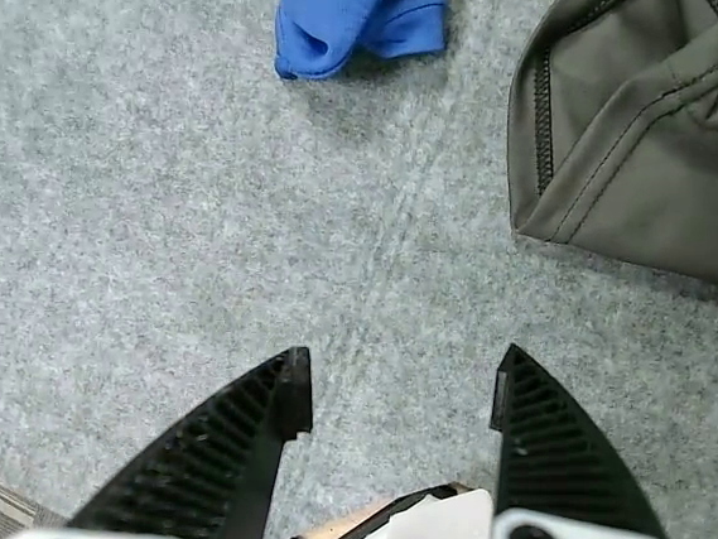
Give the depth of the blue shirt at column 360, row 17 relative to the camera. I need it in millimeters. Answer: The depth is 221 mm.
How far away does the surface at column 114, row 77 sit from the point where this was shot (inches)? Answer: I'd estimate 11.0 in.
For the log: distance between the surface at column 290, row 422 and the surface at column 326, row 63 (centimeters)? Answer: roughly 16.2 cm
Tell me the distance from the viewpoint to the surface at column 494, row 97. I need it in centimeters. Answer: It's 24.6 cm away.
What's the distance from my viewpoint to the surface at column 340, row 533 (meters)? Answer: The surface at column 340, row 533 sits about 0.264 m away.
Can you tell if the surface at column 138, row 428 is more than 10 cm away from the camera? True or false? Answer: True.
